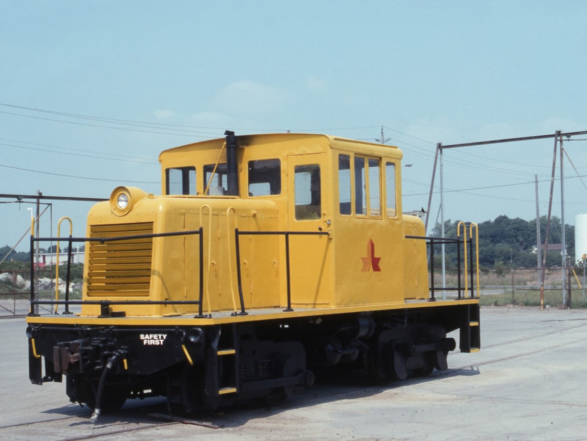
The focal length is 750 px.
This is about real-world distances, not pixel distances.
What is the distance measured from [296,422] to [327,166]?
3057mm

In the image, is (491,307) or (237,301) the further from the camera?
(491,307)

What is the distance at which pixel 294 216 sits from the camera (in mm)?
9250

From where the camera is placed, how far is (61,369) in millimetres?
7741

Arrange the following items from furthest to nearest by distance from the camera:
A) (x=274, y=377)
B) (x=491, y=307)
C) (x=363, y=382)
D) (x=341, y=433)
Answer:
1. (x=491, y=307)
2. (x=363, y=382)
3. (x=274, y=377)
4. (x=341, y=433)

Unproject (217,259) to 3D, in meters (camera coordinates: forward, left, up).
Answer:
(8.52, 0.87, -0.45)

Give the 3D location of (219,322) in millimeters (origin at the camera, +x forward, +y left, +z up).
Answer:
(7506, 743, -1027)

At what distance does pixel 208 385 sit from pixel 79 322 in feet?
5.28

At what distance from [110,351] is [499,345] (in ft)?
34.5

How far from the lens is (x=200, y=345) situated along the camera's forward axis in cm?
739

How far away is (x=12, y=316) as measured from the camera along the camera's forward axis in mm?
27395

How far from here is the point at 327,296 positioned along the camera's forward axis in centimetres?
914

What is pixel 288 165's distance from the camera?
365 inches

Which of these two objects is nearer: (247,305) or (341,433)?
(341,433)

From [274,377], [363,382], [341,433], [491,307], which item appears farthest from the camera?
[491,307]

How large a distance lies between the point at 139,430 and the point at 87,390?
1342 millimetres

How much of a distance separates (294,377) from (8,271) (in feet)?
68.5

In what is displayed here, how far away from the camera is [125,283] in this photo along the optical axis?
8.27 metres

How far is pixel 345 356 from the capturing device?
32.2ft

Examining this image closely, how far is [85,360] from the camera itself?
763 cm

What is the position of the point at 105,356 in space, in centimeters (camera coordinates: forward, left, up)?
(773, 195, -141)

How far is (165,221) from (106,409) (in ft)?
7.83

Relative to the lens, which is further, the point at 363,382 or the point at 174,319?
the point at 363,382
